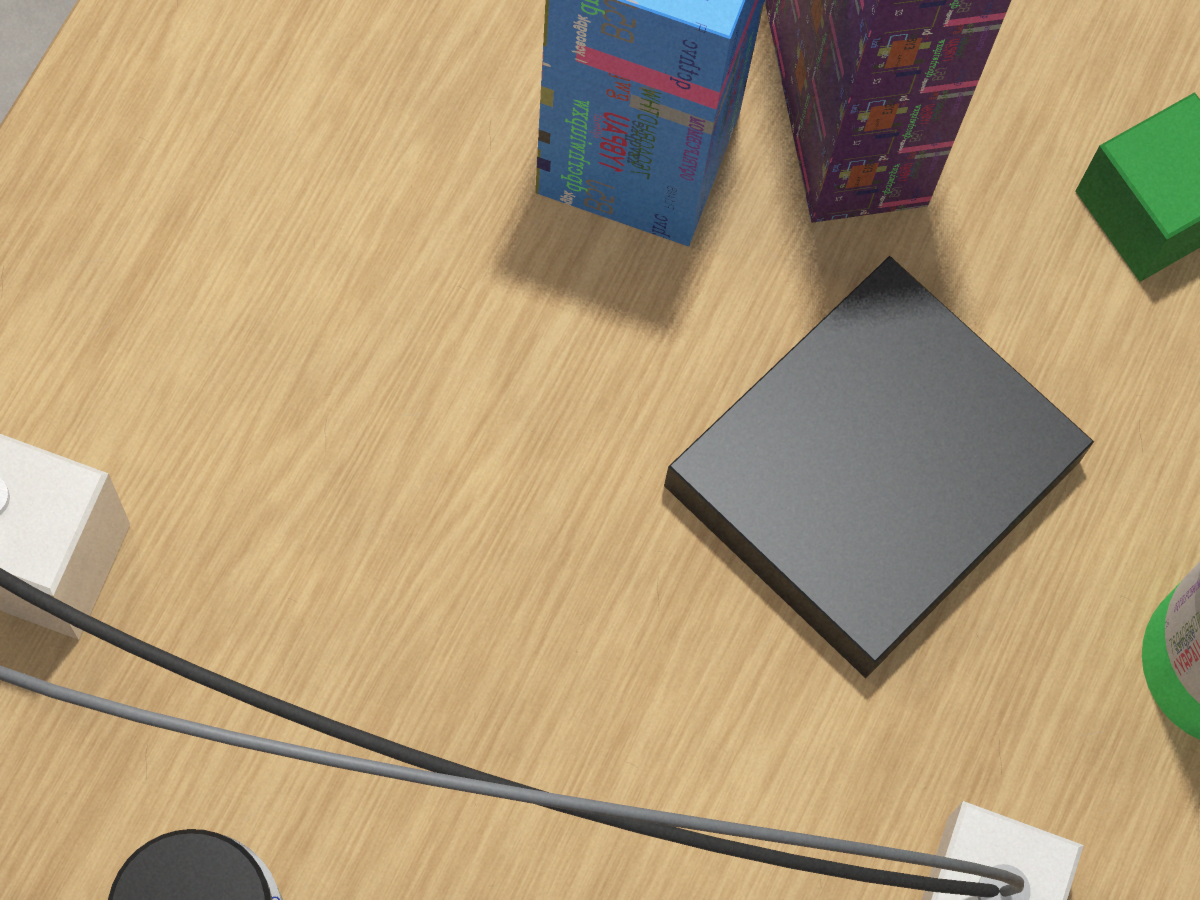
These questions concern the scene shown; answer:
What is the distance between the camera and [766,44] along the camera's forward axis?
3.954 feet

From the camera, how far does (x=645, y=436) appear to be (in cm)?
114.2

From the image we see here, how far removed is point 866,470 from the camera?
111.1 centimetres

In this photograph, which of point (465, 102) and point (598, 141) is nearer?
point (598, 141)

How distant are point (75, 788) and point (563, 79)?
35.5 centimetres

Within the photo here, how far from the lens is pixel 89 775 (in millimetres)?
1084

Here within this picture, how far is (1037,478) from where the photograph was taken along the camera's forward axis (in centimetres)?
111.3

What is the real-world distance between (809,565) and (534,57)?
0.908ft

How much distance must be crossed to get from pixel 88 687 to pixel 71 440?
110 mm

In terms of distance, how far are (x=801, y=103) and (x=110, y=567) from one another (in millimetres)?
364

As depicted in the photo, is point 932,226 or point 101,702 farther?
point 932,226

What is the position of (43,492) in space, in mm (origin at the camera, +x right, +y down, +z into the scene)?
(-223, 17, 1044)

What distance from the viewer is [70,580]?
1.051m

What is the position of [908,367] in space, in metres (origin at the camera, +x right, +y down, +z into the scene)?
(0.133, -0.036, 1.126)

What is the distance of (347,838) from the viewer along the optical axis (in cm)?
108.0

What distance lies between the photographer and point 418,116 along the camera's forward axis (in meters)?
1.186
